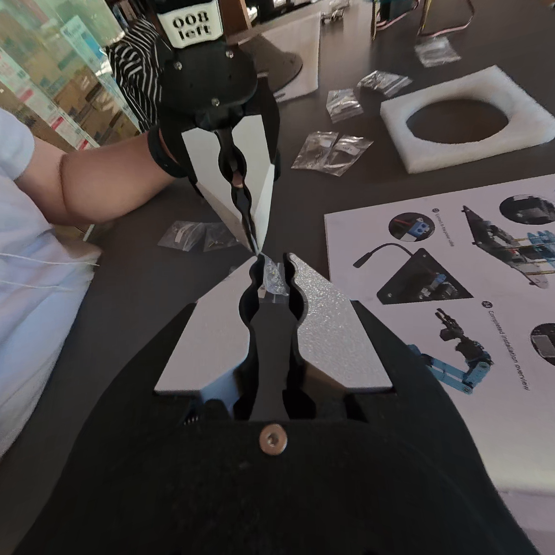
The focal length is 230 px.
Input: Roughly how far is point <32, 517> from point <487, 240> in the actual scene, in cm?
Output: roughly 40.0 cm
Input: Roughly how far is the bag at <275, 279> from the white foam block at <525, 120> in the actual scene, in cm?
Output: roughly 26.6 cm
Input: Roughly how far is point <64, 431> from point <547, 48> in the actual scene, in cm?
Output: roughly 62.4 cm
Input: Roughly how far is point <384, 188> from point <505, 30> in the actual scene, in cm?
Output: roughly 29.6 cm
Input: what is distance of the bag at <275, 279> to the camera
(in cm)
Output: Maybe 21.5 cm.
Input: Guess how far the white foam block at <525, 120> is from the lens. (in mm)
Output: It's 208 mm away.
